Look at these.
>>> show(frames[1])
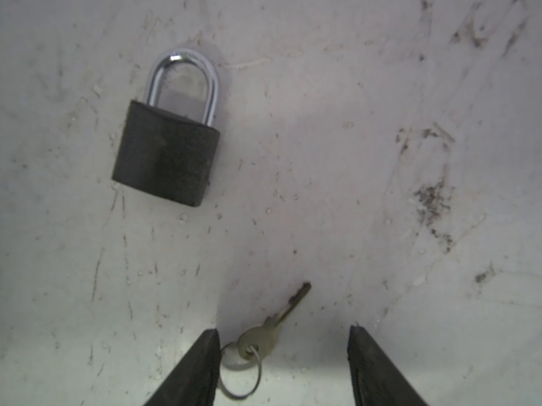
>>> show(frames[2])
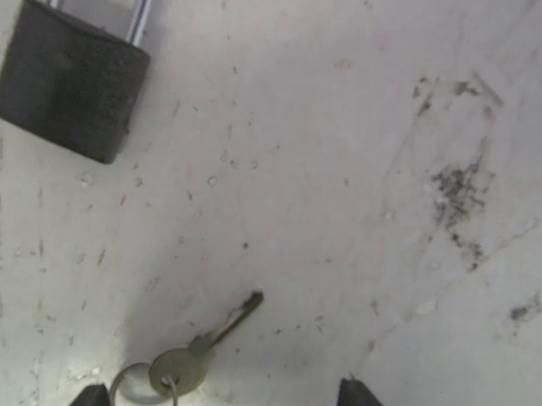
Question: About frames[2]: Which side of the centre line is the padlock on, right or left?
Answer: left

